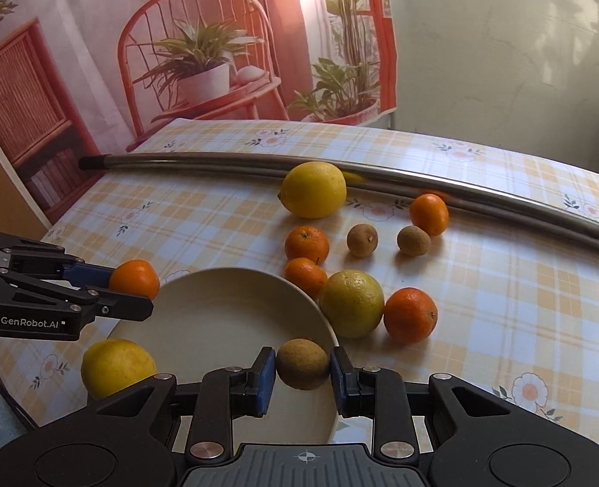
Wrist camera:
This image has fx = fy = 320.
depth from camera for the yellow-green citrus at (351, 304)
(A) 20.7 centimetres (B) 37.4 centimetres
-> A
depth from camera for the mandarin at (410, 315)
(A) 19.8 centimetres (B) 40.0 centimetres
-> A
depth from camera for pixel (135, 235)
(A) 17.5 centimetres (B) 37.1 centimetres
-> B
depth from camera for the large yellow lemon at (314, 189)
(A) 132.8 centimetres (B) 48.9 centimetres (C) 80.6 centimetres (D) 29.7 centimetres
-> D
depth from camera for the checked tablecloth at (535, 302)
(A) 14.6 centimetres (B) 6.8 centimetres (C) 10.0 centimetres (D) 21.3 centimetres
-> D
